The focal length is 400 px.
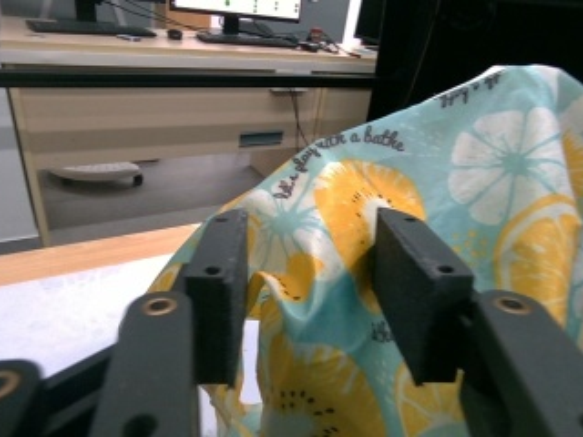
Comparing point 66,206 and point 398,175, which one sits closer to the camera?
point 398,175

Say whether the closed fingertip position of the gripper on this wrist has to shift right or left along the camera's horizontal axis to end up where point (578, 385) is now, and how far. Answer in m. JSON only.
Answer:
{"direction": "right", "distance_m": 0.034}

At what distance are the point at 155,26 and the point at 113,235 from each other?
43.31 inches

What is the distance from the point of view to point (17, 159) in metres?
1.24

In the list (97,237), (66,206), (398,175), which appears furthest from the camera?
(66,206)

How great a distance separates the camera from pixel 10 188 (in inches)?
49.74

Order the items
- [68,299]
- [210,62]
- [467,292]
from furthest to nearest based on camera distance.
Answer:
[210,62], [68,299], [467,292]

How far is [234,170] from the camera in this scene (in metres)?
2.32

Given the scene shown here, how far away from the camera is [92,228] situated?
1.60 metres

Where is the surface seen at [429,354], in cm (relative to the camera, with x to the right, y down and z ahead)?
(2.6, 2.6, 7.7)

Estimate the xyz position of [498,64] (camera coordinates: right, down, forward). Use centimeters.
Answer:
(73.5, -55.0, 143.8)

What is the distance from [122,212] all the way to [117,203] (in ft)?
0.29

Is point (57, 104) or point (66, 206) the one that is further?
point (66, 206)

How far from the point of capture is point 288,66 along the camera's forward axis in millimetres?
1566

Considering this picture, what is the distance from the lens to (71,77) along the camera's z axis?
0.96 metres

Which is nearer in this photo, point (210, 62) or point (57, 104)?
point (57, 104)

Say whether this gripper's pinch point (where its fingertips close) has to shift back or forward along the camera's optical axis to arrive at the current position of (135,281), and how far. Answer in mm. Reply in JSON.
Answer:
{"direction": "forward", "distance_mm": 348}

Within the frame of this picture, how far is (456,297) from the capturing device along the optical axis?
7.4cm

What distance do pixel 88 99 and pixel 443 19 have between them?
1293mm

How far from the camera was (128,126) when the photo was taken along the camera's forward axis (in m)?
1.41

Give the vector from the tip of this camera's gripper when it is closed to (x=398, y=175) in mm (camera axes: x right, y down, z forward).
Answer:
(35, -23, 38)

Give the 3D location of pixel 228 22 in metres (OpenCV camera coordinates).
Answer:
(-0.292, -0.905, 1.798)

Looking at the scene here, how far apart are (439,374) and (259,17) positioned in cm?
194.4

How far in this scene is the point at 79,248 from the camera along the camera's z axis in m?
0.52

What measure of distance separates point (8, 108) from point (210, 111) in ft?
2.22

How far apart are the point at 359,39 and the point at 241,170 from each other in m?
1.08

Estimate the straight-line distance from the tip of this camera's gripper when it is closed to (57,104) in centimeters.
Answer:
143.6
